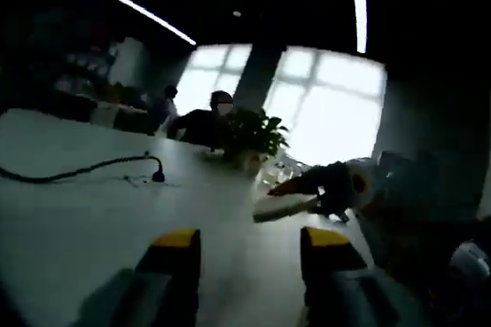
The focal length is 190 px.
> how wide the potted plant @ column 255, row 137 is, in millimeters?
368mm
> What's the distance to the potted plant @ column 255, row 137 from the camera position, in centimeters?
102.2cm
